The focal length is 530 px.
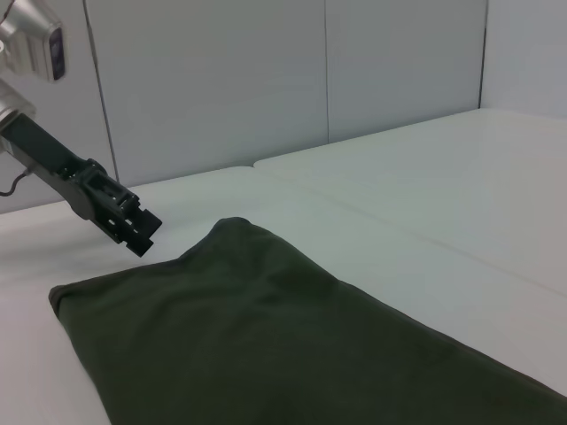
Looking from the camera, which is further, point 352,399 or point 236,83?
point 236,83

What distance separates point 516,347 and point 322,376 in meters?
0.140

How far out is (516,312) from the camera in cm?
42.4

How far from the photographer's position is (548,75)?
102.7cm

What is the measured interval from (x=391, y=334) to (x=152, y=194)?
46.9 centimetres

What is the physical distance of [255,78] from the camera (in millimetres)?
871

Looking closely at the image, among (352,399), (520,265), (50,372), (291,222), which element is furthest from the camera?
(291,222)

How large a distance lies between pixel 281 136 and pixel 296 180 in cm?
16.4

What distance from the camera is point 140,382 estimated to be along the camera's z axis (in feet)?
1.221

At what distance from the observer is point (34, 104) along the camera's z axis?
2.347 ft

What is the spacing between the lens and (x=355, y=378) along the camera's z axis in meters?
0.361

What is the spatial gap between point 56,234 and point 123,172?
180 millimetres

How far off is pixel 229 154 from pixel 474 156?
1.288ft

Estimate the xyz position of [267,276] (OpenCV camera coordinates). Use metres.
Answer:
(-0.020, 0.059, 0.505)

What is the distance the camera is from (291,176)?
811 millimetres

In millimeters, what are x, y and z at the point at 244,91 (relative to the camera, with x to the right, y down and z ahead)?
(-71, -198, 869)

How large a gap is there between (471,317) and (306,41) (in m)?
0.614

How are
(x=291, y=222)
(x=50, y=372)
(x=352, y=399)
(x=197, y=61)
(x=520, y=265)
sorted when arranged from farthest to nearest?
(x=197, y=61) > (x=291, y=222) > (x=520, y=265) > (x=50, y=372) > (x=352, y=399)

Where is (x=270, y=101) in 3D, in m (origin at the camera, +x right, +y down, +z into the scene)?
(-0.030, -0.189, 0.899)

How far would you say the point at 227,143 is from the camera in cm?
88.2

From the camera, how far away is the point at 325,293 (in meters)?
0.468

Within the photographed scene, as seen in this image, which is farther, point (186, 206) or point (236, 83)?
point (236, 83)
